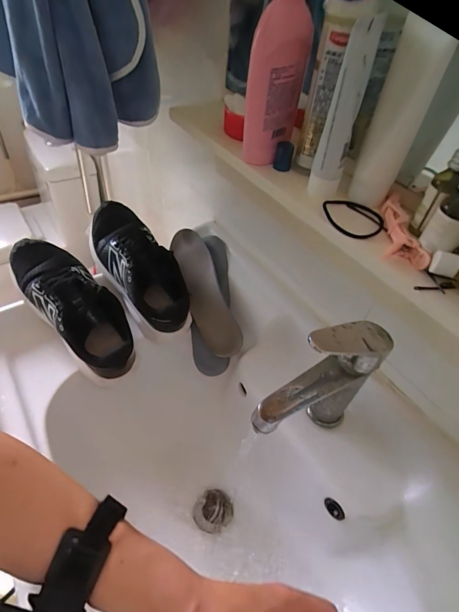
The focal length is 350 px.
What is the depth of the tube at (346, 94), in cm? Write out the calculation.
Edge pixels: (370, 16), (319, 197)
Actual span parallel to the image plane ~ 17.6 cm
Apparent span = sqrt((370 - 319)**2 + (197 - 16)**2) = 188 px
Distance from the camera = focal length * actual span / apparent span = 350 * 17.6 / 188 = 32.8 cm
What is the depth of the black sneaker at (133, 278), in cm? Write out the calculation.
Edge pixels: (98, 207), (183, 328)
Actual span parallel to the image plane ~ 24.6 cm
Apparent span = sqrt((183 - 98)**2 + (328 - 207)**2) = 148 px
Distance from the camera = focal length * actual span / apparent span = 350 * 24.6 / 148 = 58.2 cm
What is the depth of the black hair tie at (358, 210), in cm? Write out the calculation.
Edge pixels: (322, 208), (384, 228)
Actual span parallel to the image plane ~ 6.3 cm
Apparent span = sqrt((384 - 322)**2 + (228 - 208)**2) = 65 px
Distance from the camera = focal length * actual span / apparent span = 350 * 6.3 / 65 = 33.9 cm
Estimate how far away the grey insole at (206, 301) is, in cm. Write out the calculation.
Edge pixels: (179, 231), (229, 358)
Actual span parallel to the image plane ~ 24.3 cm
Apparent span = sqrt((229 - 179)**2 + (358 - 231)**2) = 136 px
Distance from the camera = focal length * actual span / apparent span = 350 * 24.3 / 136 = 62.5 cm
